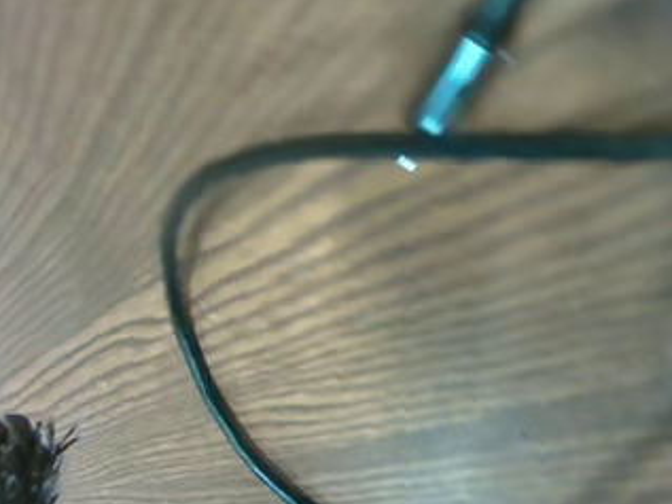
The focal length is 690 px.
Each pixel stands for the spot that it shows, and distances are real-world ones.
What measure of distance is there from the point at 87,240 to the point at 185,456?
90mm

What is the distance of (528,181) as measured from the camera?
13.1 cm

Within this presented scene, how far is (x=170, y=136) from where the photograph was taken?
19.1 centimetres

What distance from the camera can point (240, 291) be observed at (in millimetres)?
204

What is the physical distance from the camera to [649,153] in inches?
4.50

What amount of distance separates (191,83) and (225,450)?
0.134 meters

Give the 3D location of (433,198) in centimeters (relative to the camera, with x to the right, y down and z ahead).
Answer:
(2.1, -1.2, 14.7)

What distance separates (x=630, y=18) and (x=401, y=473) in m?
0.137

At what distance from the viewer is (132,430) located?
0.943 ft

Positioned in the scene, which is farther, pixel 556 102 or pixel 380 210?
pixel 380 210

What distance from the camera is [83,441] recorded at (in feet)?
1.067

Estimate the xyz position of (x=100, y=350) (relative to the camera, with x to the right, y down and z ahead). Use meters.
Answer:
(-0.088, 0.037, 0.273)

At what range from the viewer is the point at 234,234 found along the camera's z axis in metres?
0.193

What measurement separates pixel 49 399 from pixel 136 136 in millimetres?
173

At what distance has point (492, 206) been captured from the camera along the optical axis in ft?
0.455

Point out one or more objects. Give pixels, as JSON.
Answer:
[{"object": "thin black cable", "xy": [577, 145]}]

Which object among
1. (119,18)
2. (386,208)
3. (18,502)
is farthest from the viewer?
(119,18)

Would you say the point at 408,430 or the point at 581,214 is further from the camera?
the point at 408,430
